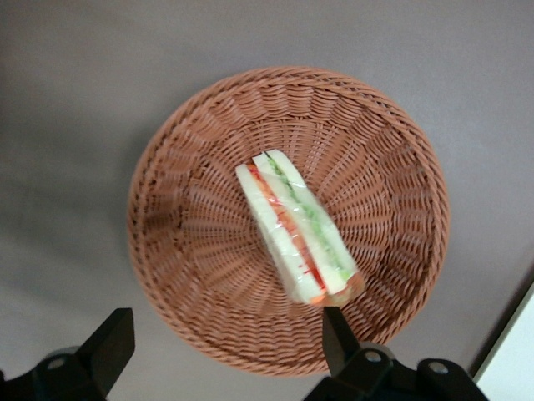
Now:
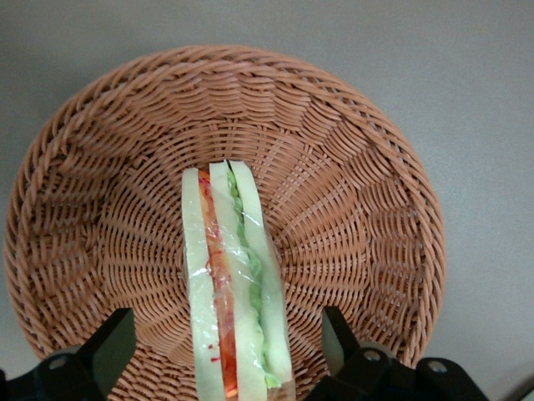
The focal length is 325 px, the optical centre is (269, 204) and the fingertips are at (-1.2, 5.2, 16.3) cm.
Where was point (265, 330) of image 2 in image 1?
[332, 247]
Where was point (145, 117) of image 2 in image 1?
[199, 138]
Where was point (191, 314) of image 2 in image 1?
[276, 258]
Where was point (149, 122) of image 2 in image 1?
[202, 141]
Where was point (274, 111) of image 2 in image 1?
[288, 106]
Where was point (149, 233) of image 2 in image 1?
[221, 222]
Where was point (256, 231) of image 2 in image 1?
[303, 191]
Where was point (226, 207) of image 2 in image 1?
[276, 182]
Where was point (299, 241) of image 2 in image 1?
[332, 195]
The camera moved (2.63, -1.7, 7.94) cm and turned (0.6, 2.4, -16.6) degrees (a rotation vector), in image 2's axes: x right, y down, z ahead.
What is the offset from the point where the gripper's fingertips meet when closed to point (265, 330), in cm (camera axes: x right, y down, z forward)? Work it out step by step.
Same point in image 1: (332, 247)
Lens distortion: small
Corrected for the turn = (332, 247) rotated by (-0.6, -2.4, 16.6) degrees = (303, 264)
Disparity in y = 264 − 330 = -66 px
Pixels from centre = 264 − 204 = 60 px
Depth = (focal length × move down − pixels from centre × move ahead) / disparity = (325 × (-1.7) − 60 × 7.94) / (-66) = (-552.5 − 476.4) / (-66) = -1028.9 / (-66) = 15.6 cm
Right of the camera = (x − centre x) × depth / focal length = (265 − 269) × 15.6 / 325 = -0.2 cm
Down from the camera = (y − centre y) × depth / focal length = (330 − 204) × 15.6 / 325 = 6.0 cm
Offset = (right, down, depth) − fingertips = (-0.2, 6.0, 15.6) − (-1.2, 5.2, 16.3) = (1.0, 0.8, -0.7) cm
Between the fingers? yes
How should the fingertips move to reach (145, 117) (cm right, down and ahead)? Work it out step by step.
Same point in image 1: (199, 138)
Lens distortion: small
Corrected for the turn = (199, 138) rotated by (-0.6, -2.4, 16.6) degrees = (207, 122)
Disparity in x = 207 − 145 = 62 px
Pixels from centre = 207 − 269 = -62 px
Depth = (focal length × move right − pixels from centre × move ahead) / disparity = (325 × 2.63 − (-62) × 7.94) / 62 = (854.75 − (-492.28)) / 62 = 1347.03 / 62 = 21.7 cm
Right of the camera = (x − centre x) × depth / focal length = (145 − 269) × 21.7 / 325 = -8.3 cm
Down from the camera = (y − centre y) × depth / focal length = (117 − 204) × 21.7 / 325 = -5.8 cm
Offset = (right, down, depth) − fingertips = (-8.3, -5.8, 21.7) − (-1.2, 5.2, 16.3) = (-7.1, -11.0, 5.4) cm
Between the fingers? no
